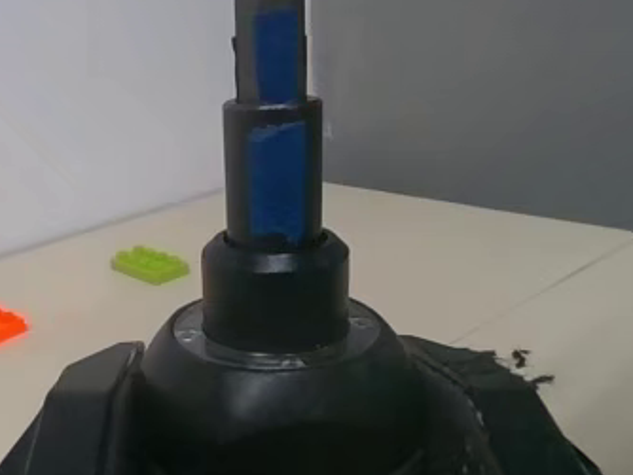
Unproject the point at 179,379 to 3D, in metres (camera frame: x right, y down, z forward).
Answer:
(-0.015, 0.015, 0.079)

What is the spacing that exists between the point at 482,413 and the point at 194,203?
2.356ft

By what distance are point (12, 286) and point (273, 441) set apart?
0.554m

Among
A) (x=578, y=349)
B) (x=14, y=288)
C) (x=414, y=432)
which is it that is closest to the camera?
(x=414, y=432)

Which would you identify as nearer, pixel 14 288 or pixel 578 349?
pixel 578 349

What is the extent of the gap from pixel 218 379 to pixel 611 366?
369mm

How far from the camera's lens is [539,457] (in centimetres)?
6.9

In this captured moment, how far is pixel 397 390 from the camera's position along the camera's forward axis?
8.1 cm

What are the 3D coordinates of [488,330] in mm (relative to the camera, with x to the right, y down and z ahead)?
(99, 55, 454)

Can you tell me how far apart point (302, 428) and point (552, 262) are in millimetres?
514

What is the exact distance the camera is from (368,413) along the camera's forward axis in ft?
0.256

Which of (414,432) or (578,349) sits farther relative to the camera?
(578,349)

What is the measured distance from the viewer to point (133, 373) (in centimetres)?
8.5

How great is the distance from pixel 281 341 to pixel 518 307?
1.399 feet

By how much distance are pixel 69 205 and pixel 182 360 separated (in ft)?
2.150

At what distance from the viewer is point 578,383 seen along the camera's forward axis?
1.277 feet

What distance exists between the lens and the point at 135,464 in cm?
8.0

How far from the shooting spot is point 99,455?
0.066 m

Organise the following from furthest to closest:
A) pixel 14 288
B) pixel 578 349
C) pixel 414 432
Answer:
pixel 14 288 → pixel 578 349 → pixel 414 432

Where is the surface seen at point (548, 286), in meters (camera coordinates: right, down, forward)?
(0.150, 0.033, 0.513)

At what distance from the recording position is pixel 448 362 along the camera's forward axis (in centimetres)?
8.7

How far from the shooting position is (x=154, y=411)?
8.0 centimetres
